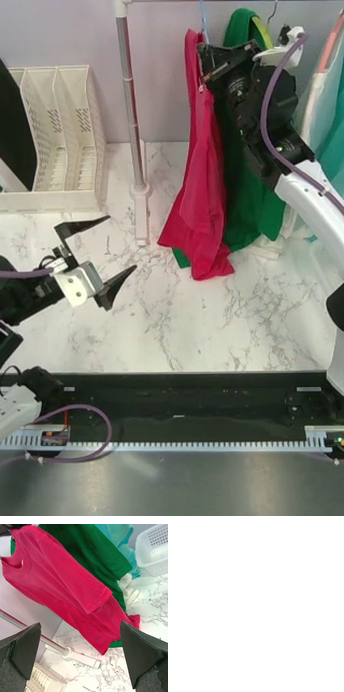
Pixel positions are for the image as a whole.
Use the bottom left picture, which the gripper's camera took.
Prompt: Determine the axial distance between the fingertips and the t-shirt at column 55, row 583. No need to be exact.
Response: 22 centimeters.

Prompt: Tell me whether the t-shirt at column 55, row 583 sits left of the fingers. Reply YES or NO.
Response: YES.

